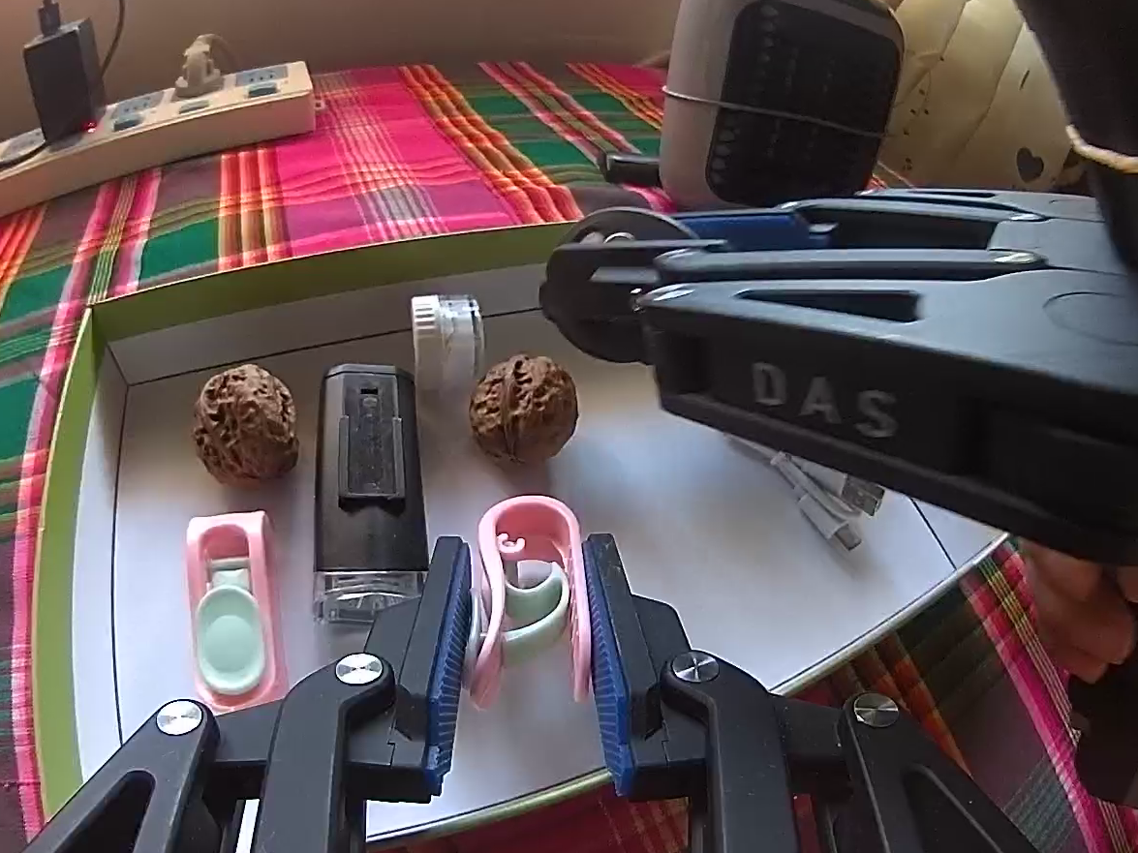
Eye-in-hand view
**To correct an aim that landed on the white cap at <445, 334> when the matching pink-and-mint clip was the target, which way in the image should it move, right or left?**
left

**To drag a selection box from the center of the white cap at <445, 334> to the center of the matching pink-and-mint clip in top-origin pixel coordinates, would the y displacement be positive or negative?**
positive

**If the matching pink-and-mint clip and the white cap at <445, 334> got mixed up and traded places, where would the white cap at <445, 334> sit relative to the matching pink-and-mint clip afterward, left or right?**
left

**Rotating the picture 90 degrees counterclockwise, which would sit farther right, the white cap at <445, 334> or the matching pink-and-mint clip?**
the matching pink-and-mint clip

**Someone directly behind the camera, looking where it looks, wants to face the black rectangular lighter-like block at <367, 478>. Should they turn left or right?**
left

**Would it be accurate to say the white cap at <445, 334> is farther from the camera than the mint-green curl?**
yes

